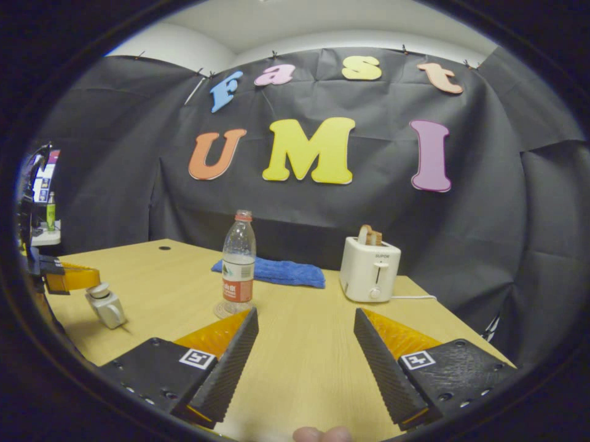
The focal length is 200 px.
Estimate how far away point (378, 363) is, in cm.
8.5
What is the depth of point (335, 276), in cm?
69.4
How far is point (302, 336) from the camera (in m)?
0.316
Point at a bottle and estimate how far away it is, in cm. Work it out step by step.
Location: (238, 264)
Edges: (222, 255), (255, 258)
Apparent size = sqrt((255 - 222)^2 + (258 - 255)^2) = 33 px
True size: about 5.7 cm
Depth = focal length * true size / apparent size = 200 * 5.7 / 33 = 34.5 cm
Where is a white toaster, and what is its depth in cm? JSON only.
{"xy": [369, 270], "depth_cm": 47.6}
